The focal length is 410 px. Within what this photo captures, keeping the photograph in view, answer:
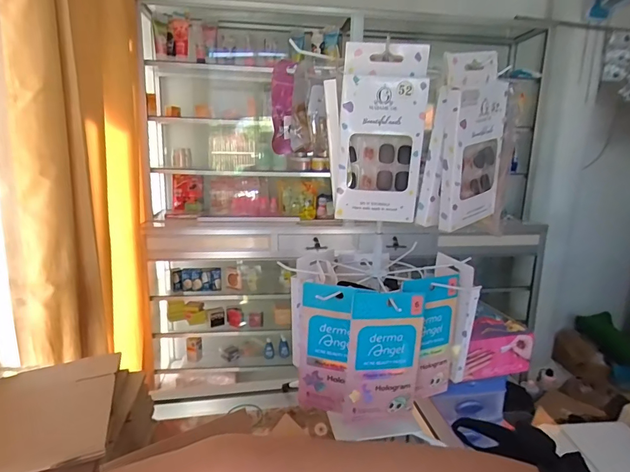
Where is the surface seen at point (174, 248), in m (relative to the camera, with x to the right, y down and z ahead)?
(-0.637, 0.055, 1.844)

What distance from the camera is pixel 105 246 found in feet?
4.419

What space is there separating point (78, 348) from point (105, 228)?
0.397 metres

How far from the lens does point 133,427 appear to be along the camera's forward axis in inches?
18.59

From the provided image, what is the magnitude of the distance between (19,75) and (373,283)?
97.1 cm

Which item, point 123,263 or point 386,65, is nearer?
point 386,65

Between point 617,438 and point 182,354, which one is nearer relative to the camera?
point 617,438

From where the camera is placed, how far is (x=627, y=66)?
2225 millimetres

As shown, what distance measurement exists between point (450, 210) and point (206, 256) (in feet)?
5.401

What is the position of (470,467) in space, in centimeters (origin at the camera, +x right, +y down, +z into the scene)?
(9.9, 14.8, 26.1)

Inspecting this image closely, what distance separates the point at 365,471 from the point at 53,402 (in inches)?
13.69

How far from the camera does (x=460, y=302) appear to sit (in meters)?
0.476

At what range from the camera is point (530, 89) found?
2091 mm

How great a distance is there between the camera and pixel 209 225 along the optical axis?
186.7 cm

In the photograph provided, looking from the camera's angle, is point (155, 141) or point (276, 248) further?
point (155, 141)

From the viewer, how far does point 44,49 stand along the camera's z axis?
3.096 ft

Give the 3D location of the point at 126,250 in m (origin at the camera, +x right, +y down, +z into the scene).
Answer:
(-0.679, 0.052, 1.468)

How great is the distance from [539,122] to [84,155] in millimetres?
2043

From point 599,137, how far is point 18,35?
9.079ft

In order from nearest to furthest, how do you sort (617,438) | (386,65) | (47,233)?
(386,65), (617,438), (47,233)

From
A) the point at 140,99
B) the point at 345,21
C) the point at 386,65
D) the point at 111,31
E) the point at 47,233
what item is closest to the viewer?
the point at 386,65

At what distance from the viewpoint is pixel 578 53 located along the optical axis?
2.086 meters

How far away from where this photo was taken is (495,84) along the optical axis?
0.343m
